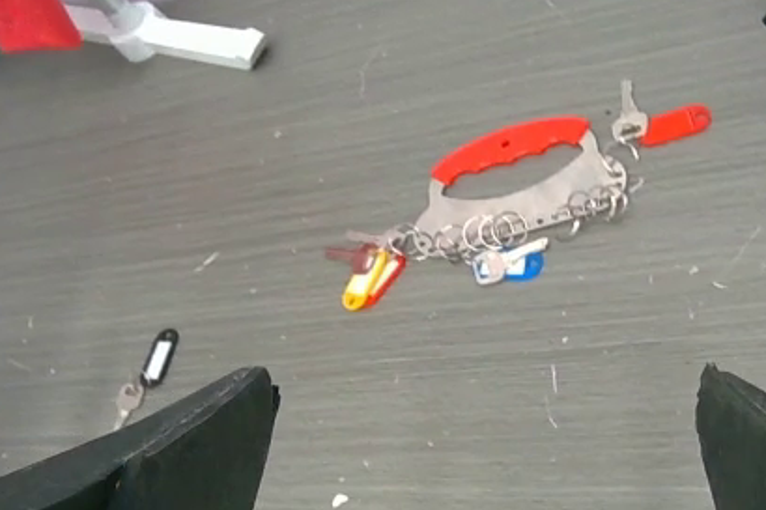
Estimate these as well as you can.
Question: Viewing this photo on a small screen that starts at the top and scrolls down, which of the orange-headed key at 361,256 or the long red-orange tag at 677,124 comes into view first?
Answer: the long red-orange tag

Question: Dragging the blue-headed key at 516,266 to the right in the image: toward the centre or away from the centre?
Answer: away from the centre

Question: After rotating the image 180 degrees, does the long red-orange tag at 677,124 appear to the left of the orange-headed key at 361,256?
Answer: yes

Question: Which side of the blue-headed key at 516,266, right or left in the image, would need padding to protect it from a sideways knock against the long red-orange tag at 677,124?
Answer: right

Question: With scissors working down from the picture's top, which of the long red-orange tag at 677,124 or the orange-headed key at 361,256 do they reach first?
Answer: the long red-orange tag

